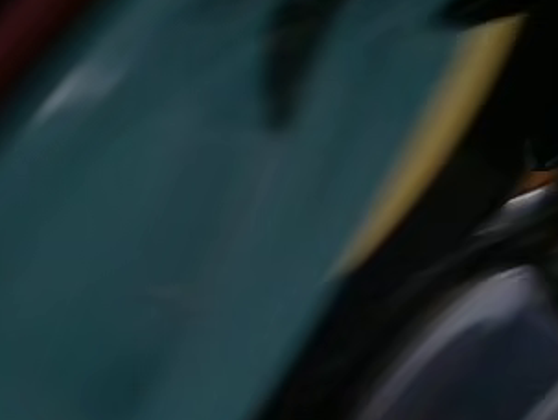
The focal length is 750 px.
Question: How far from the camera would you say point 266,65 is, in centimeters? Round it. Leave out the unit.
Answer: 10

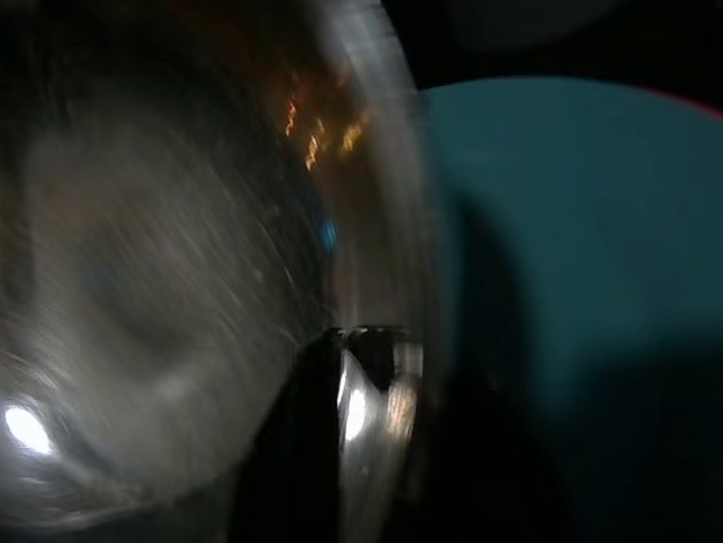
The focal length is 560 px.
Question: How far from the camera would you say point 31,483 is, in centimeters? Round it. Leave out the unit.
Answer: 13

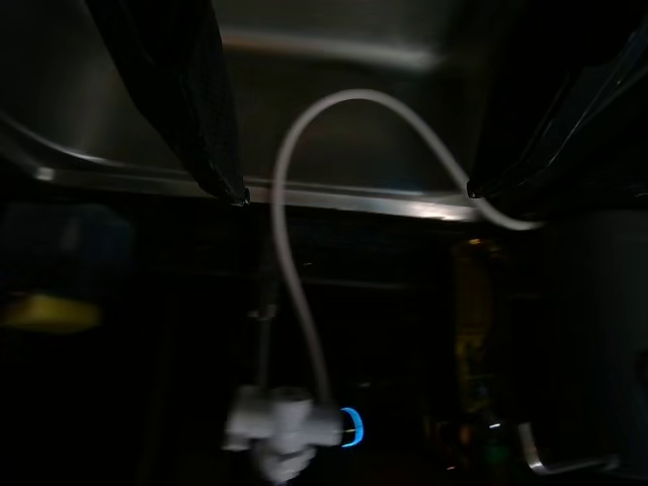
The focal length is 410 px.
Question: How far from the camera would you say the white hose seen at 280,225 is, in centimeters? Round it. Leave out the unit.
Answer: 40

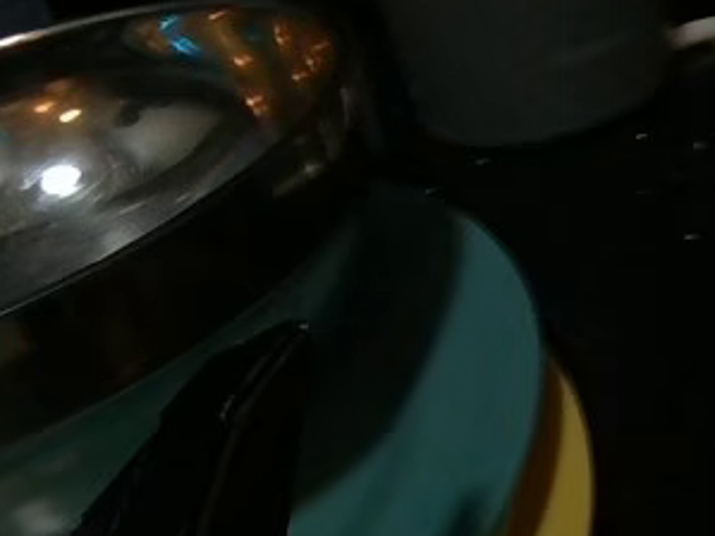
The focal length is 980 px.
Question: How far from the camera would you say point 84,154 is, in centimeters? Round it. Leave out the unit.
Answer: 26

